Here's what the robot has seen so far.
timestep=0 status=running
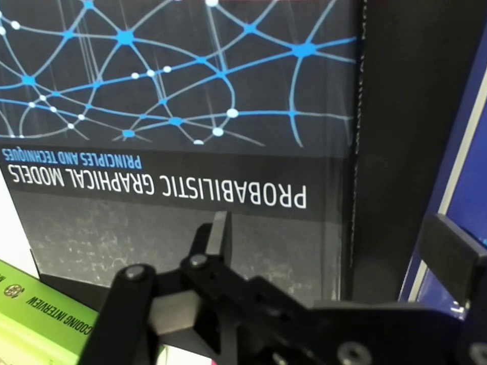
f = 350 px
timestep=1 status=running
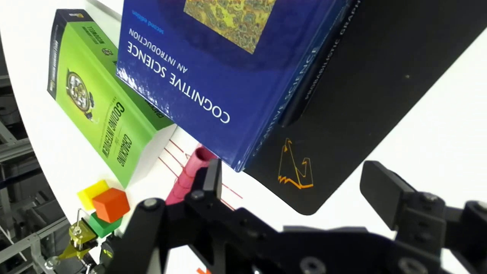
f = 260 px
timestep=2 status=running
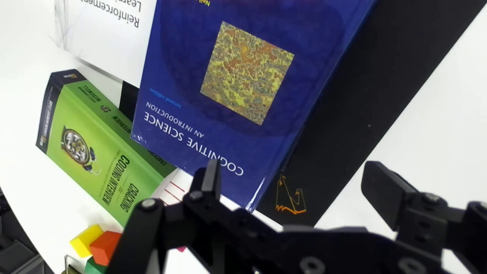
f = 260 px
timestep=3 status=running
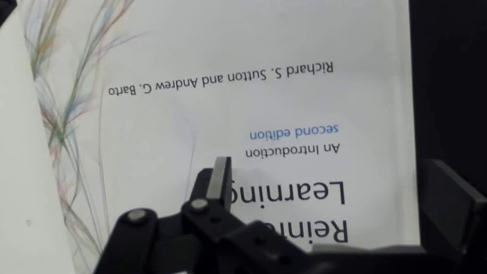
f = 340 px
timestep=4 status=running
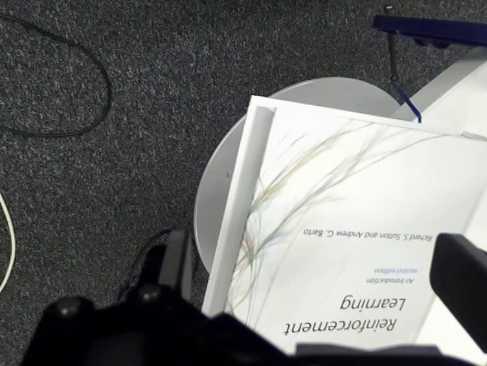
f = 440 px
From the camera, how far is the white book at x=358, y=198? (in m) 0.289
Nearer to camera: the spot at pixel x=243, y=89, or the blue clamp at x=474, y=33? blue clamp at x=474, y=33
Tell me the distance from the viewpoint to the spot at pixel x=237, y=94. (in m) 1.053
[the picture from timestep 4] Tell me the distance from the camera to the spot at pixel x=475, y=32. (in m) 0.340
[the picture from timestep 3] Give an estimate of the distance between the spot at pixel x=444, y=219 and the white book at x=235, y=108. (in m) 0.112
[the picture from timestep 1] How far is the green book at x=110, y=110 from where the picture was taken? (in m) 0.395
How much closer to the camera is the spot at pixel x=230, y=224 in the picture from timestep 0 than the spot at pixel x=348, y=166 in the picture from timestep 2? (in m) 0.180
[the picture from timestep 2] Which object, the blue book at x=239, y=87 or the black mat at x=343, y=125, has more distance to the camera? black mat
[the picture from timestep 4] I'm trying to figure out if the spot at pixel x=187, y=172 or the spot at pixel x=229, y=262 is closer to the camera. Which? spot at pixel x=229, y=262
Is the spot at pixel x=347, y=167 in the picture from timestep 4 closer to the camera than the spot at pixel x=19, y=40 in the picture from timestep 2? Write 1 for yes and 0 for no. 1
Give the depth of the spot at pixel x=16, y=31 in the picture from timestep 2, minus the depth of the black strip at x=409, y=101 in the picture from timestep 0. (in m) 0.320
